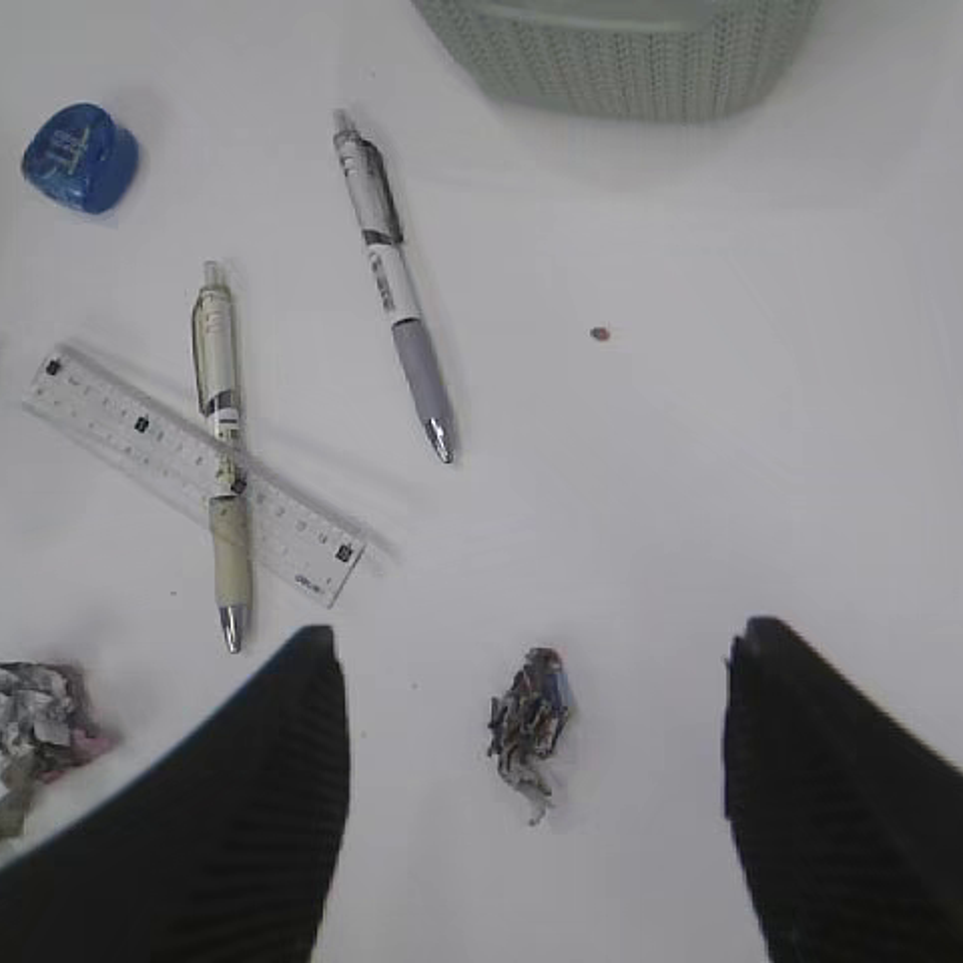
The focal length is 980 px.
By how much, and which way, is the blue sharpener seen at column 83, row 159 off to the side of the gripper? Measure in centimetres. left 17.0
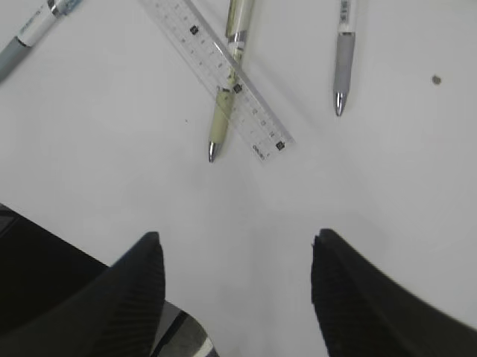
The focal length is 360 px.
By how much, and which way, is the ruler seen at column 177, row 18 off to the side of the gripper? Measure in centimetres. left 3.8
